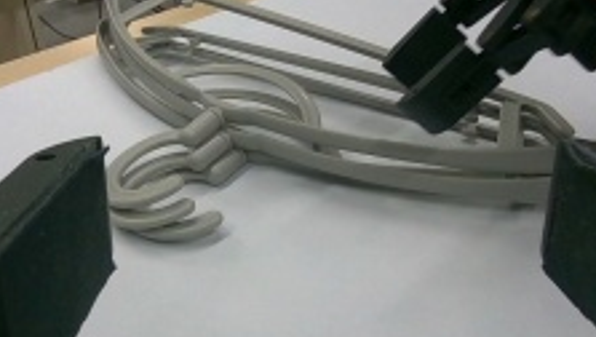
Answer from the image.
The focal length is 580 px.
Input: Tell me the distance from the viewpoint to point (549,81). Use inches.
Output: 17.4 in
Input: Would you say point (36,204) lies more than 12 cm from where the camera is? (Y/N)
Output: N
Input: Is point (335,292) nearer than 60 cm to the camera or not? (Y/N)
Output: Y
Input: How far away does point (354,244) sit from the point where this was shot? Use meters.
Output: 0.297 m
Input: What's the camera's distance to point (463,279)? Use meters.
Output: 0.276 m
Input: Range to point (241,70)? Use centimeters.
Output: 44.1 cm
